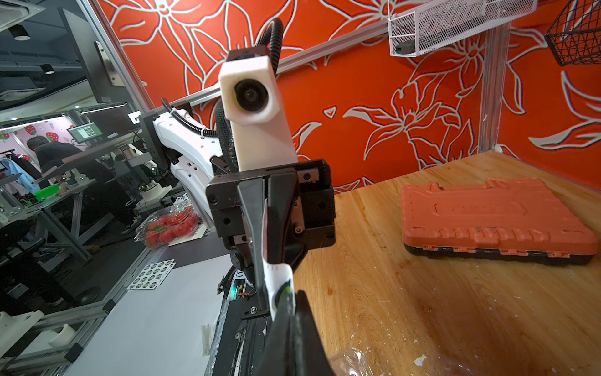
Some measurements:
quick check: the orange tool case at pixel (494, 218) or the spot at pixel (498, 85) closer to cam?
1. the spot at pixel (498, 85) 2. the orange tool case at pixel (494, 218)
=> 2
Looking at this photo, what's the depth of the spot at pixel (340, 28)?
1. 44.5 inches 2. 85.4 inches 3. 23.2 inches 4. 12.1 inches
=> 3
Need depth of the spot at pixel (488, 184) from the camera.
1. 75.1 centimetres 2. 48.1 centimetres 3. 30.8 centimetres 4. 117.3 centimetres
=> 2
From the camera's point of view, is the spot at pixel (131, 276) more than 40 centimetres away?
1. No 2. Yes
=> 2
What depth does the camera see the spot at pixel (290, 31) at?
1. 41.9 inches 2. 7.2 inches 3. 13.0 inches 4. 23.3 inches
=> 4
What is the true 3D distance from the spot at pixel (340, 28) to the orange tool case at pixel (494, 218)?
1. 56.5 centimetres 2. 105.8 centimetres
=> 1
